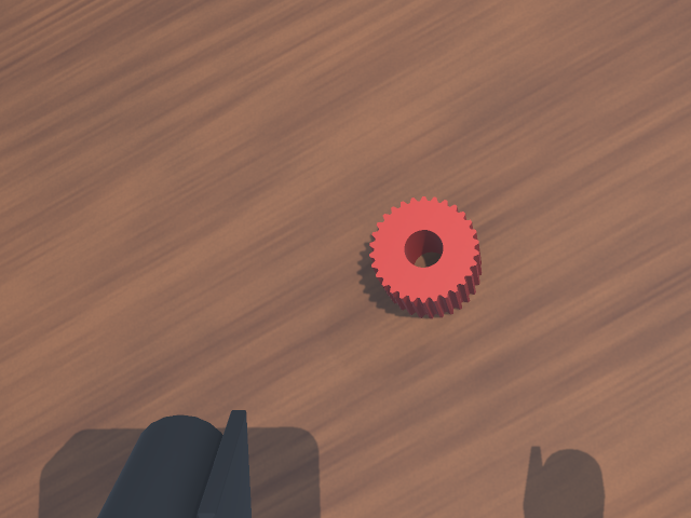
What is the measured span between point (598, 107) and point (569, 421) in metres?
0.082

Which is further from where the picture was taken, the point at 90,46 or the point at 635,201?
the point at 90,46

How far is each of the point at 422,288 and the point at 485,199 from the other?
0.037 m

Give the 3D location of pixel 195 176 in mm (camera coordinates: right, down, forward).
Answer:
(-41, -23, 242)

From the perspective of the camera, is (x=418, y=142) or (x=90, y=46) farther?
(x=90, y=46)

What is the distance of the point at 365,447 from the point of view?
21.5 cm

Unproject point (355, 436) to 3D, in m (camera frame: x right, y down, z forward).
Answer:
(0.003, 0.044, 0.216)

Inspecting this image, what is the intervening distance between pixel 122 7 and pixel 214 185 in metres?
0.065

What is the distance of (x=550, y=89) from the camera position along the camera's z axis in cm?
23.0

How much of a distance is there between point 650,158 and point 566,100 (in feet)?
0.087

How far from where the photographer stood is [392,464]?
0.212 meters

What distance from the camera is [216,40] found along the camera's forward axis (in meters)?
0.252

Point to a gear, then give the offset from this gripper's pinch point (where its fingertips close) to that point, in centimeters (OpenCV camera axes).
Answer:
(417, 240), offset (-0.3, -3.1, 10.2)

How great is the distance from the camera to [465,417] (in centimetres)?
21.2

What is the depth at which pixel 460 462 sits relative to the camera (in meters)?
0.210

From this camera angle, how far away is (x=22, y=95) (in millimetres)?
259

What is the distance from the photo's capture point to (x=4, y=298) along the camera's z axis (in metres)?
0.243
